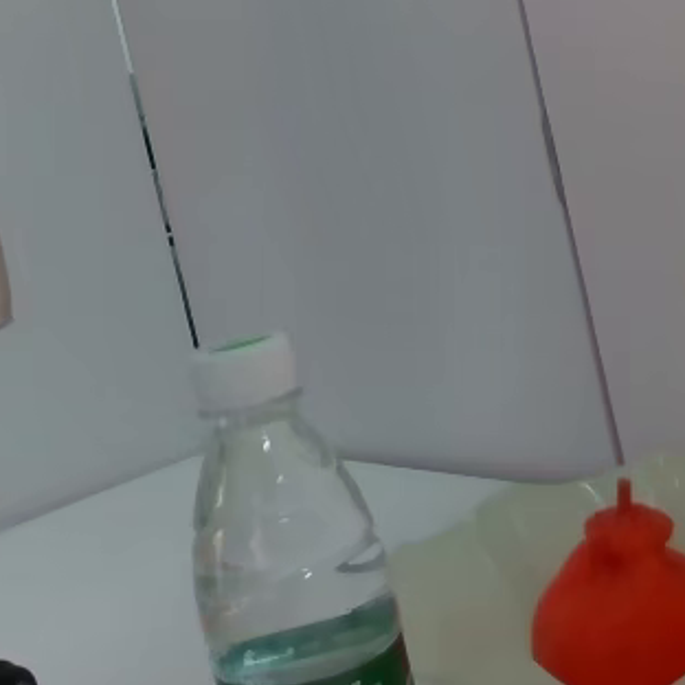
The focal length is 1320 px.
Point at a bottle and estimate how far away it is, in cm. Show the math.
Location: (299, 574)
Endpoints: (193, 571), (375, 529)
Span in pixels = √((375 − 193)² + (571 − 529)²) = 187 px
Actual span ≈ 5.7 cm
Depth = focal length × actual span ÷ span in pixels = 1320 × 5.7 ÷ 187 = 40.2 cm
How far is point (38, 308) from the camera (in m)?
0.983
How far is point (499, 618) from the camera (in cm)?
54.0
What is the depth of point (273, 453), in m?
0.392
